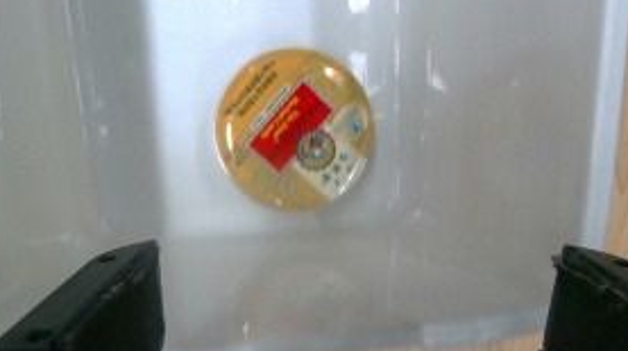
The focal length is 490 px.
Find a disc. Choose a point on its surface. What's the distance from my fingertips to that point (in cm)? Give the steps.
Where the fingertips would meet: pixel (344, 277), depth ≈ 11.2 cm
Disc: pixel (295, 127), depth ≈ 21.7 cm
Forward = object depth - fingertip depth = 21.7 - 11.2 = 10.5 cm
Right of the fingertips ≈ -1.3 cm
Down from the fingertips ≈ -6.0 cm
Total distance = √(forward² + right² + down²) = √(10.5² + (-1.3)² + (-6.0)²) = 12.2 cm
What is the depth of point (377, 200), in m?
0.254
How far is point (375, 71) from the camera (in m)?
0.241
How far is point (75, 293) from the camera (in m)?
0.076
